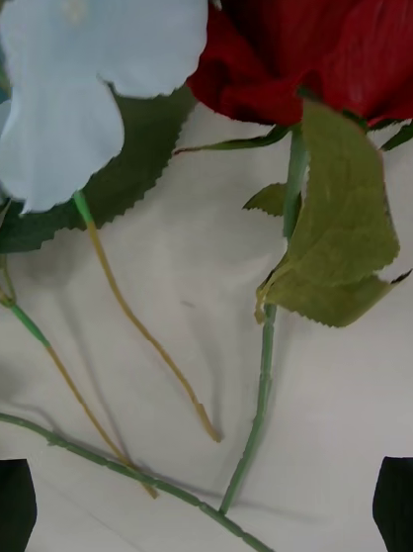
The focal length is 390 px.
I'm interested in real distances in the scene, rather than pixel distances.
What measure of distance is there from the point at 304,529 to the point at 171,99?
10.79 inches

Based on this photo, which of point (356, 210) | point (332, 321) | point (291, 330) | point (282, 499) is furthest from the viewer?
point (282, 499)

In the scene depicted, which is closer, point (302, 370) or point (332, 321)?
point (332, 321)

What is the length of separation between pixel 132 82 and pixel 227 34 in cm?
2.5

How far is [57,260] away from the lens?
19.4cm

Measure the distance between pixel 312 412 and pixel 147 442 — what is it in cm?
10.5

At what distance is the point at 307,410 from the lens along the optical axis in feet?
0.70

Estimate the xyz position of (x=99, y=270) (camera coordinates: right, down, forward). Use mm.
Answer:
(-54, -3, 193)

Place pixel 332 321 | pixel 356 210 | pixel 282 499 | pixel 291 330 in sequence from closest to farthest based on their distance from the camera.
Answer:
pixel 356 210
pixel 332 321
pixel 291 330
pixel 282 499

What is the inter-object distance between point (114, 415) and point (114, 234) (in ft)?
0.39

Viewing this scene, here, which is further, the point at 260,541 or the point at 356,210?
the point at 260,541

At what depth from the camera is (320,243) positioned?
0.12m

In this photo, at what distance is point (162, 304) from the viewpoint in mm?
196

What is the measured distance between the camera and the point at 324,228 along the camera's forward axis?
0.390ft

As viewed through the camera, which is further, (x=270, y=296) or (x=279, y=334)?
(x=279, y=334)

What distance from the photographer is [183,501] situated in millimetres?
264

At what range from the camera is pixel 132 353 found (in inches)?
8.39

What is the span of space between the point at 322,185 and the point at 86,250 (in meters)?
0.12

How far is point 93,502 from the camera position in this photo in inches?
11.08

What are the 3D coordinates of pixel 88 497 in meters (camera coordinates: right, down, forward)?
(-0.087, 0.163, 0.280)

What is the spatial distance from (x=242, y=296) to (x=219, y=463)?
121 millimetres

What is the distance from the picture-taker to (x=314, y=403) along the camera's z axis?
0.21 meters

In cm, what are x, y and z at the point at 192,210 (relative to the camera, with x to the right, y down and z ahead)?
(-0.6, -2.9, 17.2)
